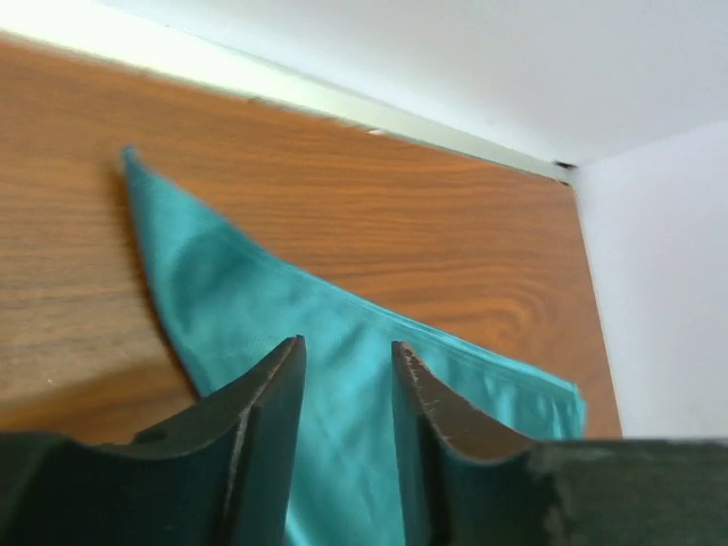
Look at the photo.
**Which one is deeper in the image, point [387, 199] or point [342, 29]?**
point [387, 199]

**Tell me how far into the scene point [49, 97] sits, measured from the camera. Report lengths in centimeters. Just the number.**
16.4

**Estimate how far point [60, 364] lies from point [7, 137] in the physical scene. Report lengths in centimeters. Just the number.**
8.1

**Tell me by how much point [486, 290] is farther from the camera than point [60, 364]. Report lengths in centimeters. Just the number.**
21.0

